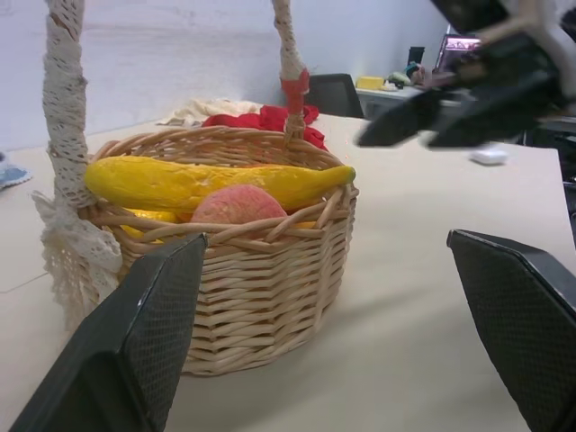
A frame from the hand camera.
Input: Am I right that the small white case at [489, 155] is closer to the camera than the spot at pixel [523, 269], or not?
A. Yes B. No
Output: B
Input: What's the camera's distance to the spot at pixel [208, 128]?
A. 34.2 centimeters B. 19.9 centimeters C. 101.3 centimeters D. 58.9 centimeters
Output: A
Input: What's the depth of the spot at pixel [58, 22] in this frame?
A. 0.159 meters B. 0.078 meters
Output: A
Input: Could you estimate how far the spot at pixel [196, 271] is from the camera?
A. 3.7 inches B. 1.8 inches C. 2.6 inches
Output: A
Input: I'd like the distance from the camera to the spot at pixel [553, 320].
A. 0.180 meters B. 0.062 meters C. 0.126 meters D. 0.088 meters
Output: B
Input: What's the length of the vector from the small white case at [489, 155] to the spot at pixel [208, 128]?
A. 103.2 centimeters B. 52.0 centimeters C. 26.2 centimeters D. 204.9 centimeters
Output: B
